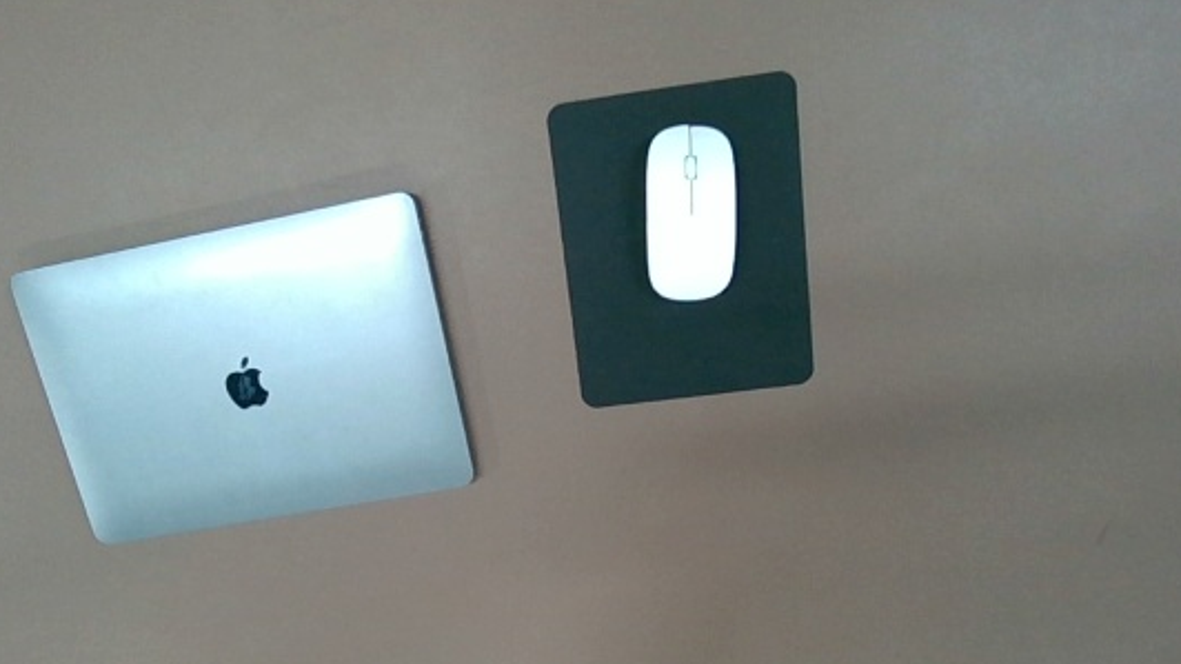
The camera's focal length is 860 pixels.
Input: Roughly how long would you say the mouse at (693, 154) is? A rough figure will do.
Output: 113 mm
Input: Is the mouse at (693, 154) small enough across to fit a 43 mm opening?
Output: nope
